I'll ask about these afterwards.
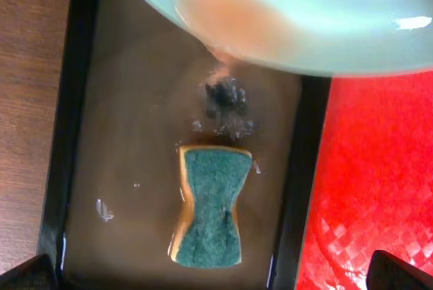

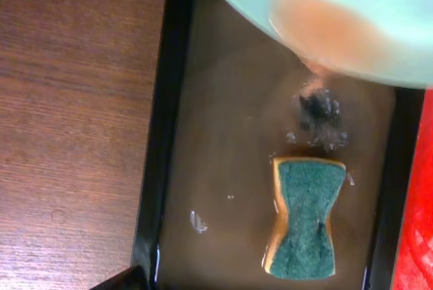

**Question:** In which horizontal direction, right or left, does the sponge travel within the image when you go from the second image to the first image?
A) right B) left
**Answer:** B

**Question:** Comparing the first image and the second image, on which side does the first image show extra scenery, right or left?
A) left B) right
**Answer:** B

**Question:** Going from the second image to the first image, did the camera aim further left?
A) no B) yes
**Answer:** A

